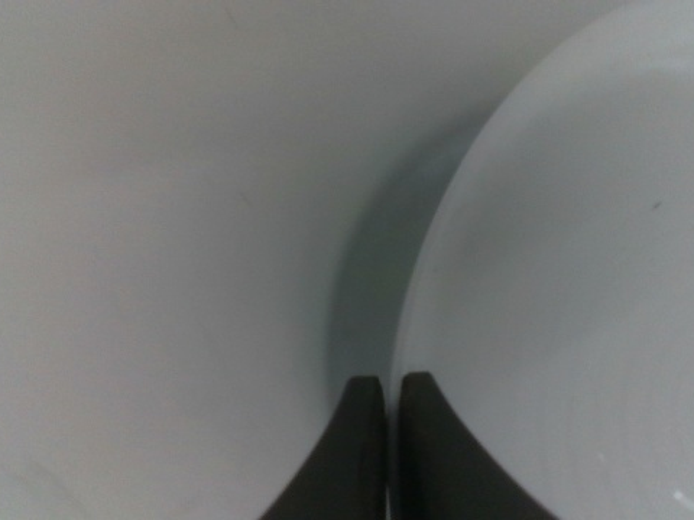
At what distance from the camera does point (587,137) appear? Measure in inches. 5.8
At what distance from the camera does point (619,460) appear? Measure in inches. 5.7
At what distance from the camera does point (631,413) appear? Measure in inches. 5.8
